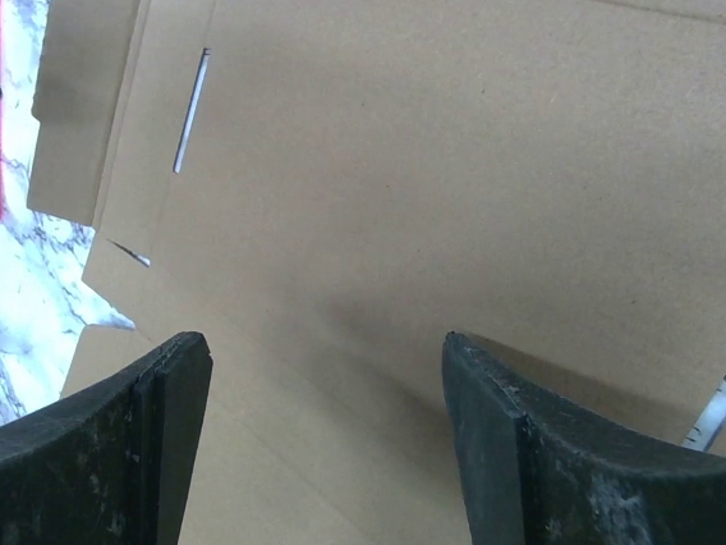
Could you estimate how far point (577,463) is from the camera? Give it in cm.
~6.6 centimeters

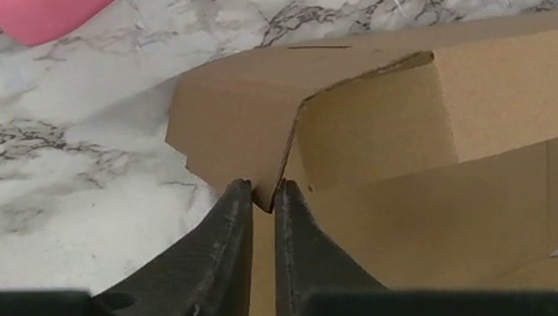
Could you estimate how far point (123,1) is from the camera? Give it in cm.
~23.5 centimeters

